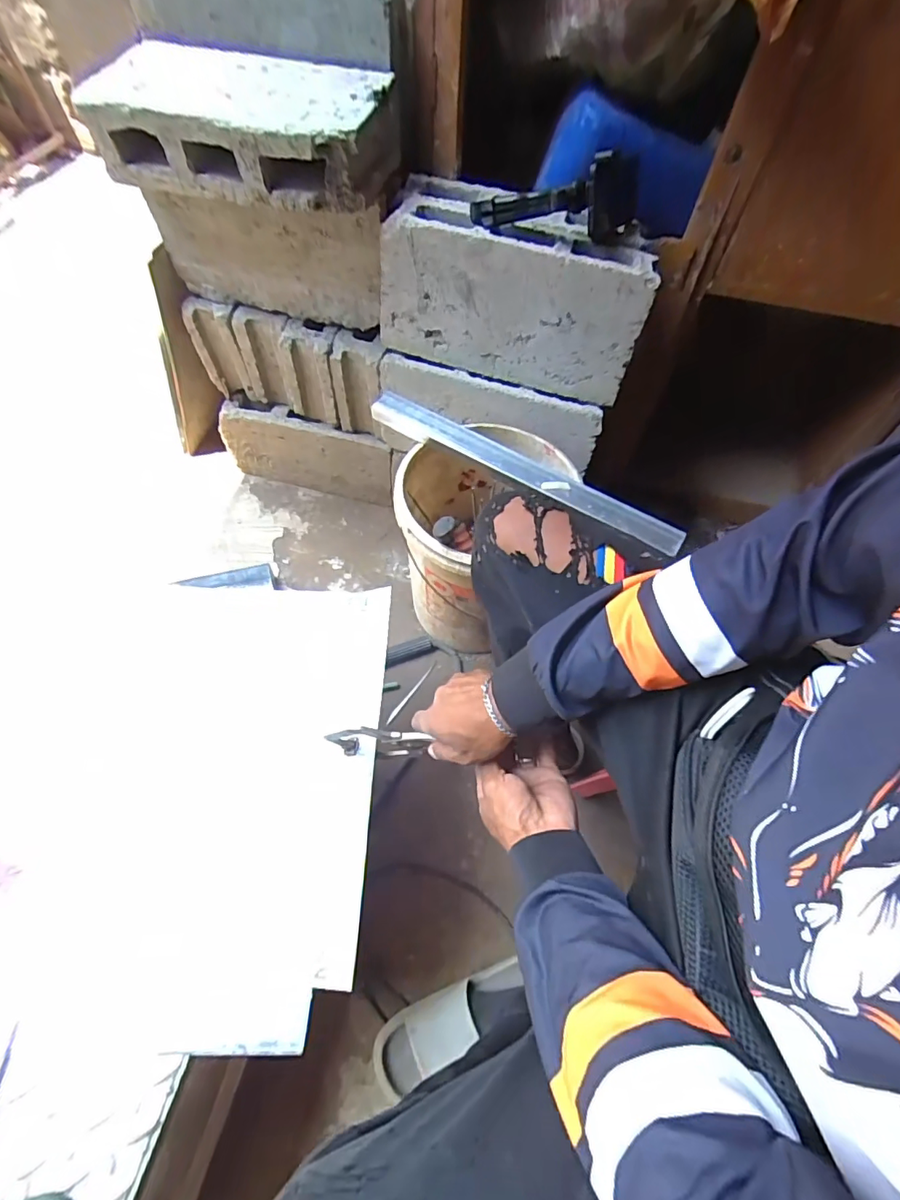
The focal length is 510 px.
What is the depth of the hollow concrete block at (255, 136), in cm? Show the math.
Opposite edges: (72, 103), (399, 149)
Real size ≈ 46.4 cm
Size in pixels = √((399 − 72)² + (149 − 103)²) = 330 px
Depth = focal length × real size ÷ size in pixels = 510 × 46.4 ÷ 330 = 71.7 cm
